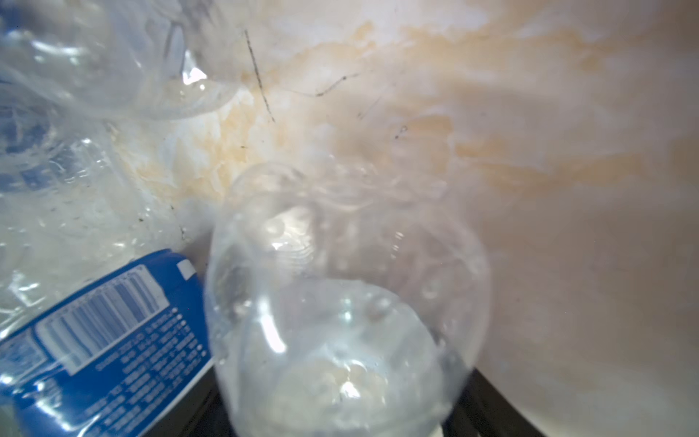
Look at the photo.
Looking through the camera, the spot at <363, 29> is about 7.8 centimetres away.
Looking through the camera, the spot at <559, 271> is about 7.8 centimetres away.
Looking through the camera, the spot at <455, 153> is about 7.9 centimetres away.
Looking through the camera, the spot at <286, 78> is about 8.9 centimetres away.
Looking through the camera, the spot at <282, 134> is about 9.4 centimetres away.
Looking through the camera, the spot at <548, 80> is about 6.8 centimetres away.
